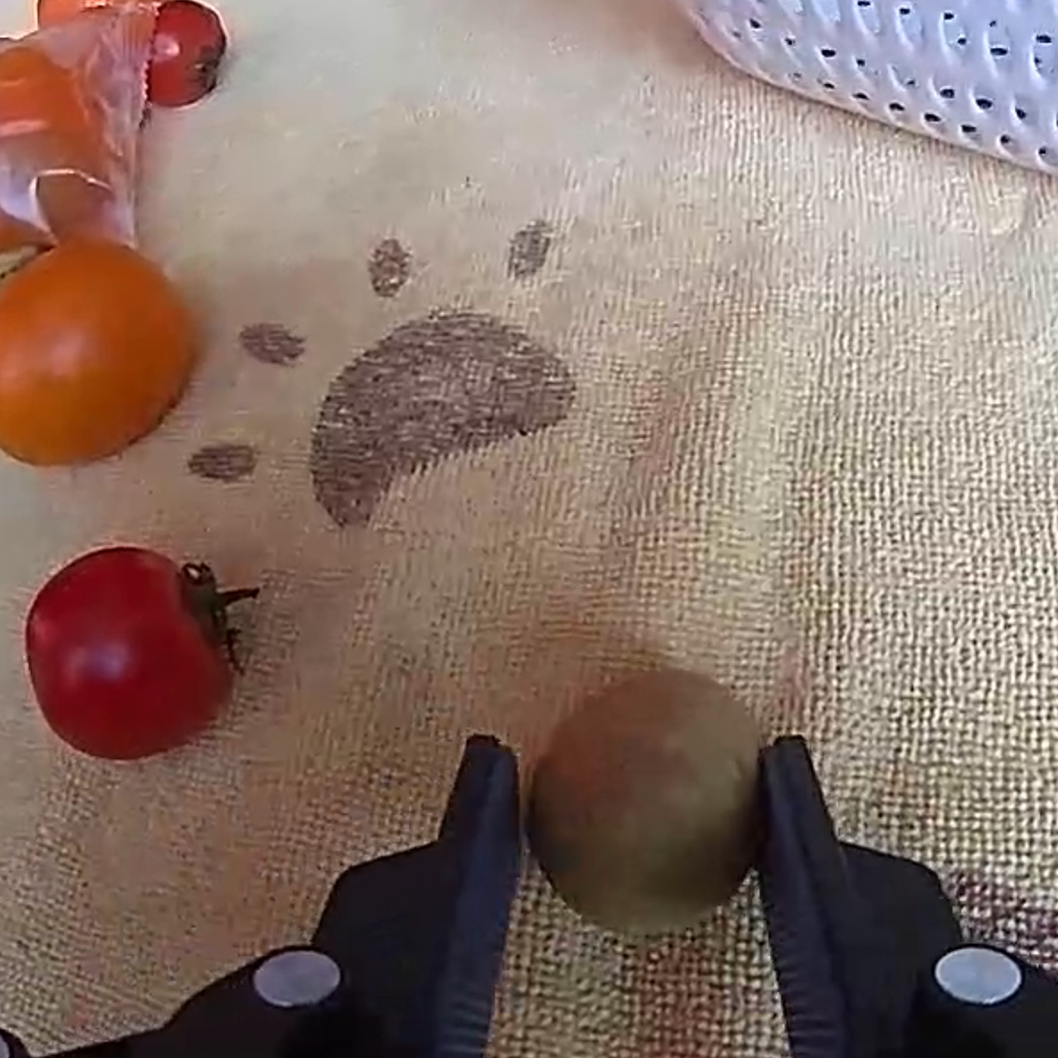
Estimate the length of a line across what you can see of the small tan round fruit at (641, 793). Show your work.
True size ≈ 3.1 cm
Endpoints: (631, 934), (652, 664)
Size in the image = √((652 - 631)² + (934 - 664)²) = 271 px
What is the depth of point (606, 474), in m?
0.161
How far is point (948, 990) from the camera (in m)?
0.076
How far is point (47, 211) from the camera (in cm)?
19.3
